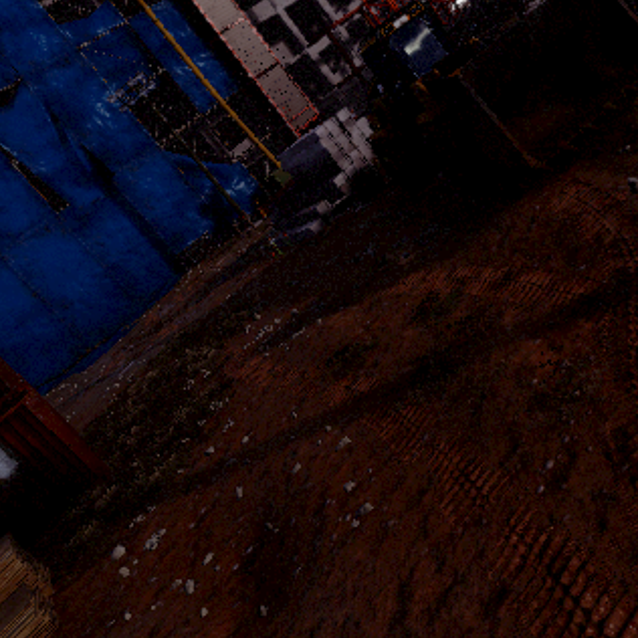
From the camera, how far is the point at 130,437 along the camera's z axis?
17359 millimetres

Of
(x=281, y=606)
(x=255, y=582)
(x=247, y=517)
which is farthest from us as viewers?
(x=247, y=517)

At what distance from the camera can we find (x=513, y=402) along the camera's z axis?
6.96 metres

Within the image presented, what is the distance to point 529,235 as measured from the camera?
10.2 meters

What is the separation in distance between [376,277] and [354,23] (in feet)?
170

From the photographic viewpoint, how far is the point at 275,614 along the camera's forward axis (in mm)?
7487

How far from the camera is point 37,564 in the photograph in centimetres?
1261

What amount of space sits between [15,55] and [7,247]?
1234 centimetres

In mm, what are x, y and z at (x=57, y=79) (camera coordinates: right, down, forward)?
(-16802, -15970, 43733)

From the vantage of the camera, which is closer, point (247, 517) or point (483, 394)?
point (483, 394)

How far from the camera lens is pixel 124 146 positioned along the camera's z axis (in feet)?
149

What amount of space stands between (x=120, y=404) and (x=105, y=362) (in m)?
13.3

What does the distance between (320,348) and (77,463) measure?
658 cm

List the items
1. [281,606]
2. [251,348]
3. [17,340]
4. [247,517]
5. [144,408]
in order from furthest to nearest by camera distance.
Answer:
[17,340] > [144,408] > [251,348] > [247,517] > [281,606]

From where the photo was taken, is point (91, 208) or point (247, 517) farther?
point (91, 208)

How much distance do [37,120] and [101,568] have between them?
3832 cm

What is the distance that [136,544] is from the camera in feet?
38.3

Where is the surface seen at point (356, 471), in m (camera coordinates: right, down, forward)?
(0.53, 1.83, 8.31)

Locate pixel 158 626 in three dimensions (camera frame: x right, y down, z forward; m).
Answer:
(-1.87, 3.72, 8.94)

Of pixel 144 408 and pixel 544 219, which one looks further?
pixel 144 408

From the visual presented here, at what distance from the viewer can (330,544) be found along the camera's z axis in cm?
755

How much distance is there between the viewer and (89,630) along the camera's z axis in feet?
33.9

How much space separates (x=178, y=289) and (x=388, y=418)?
3295 centimetres
